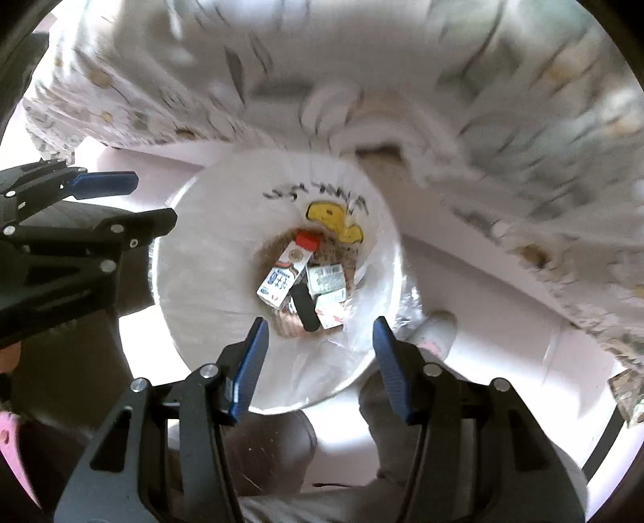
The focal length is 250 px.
Question: What's the distance from my viewpoint to the milk carton at [283, 273], in cm? Leave out the unit.
Answer: 43.7

Question: What's the distance from my viewpoint to the bag-lined bin at [201, 257], in cm? Leave out the unit.
Answer: 29.4

Question: What's the distance from my viewpoint to the spot at pixel [393, 262], in cm? Leave out the unit.
Answer: 18.9

Question: What's the distance from my viewpoint to the spot at pixel [422, 169], in cm? Leave out the unit.
Answer: 9.7

Question: What's the distance from my viewpoint to the spot at pixel [414, 116], in cm? Leave out the unit.
Answer: 6.8

Question: What's the distance from my viewpoint to the spot at pixel [176, 232], in cm? Leave out the unit.
Answer: 24.5

